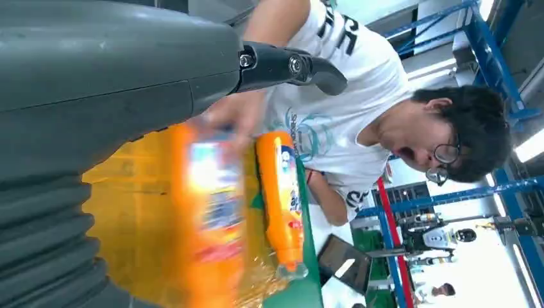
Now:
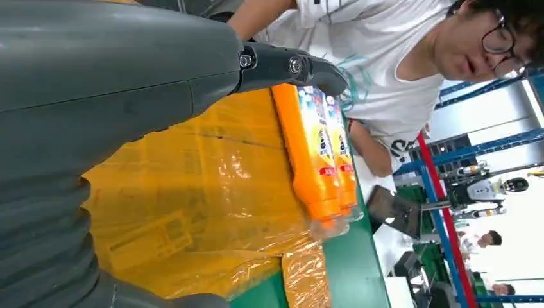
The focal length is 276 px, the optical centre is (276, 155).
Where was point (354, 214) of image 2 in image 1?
[298, 272]
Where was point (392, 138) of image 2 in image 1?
[348, 189]
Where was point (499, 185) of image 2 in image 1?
[451, 235]
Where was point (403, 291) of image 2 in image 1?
out of view
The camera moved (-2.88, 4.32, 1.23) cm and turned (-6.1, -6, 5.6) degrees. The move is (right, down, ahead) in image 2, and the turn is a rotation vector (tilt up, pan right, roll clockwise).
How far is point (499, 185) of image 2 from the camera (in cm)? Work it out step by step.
Match in image 1: (451, 235)
Lens distortion: small
With the camera's turn undone = (451, 235) rotated by (6.1, 6, -5.6) degrees = (496, 189)
Parallax in y = 189 - 185 = 4 px, too small to triangulate
Depth ≈ 282.8 cm
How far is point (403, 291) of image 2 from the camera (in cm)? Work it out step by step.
Match in image 1: out of view, so can't triangulate
Depth ≈ 69.4 cm
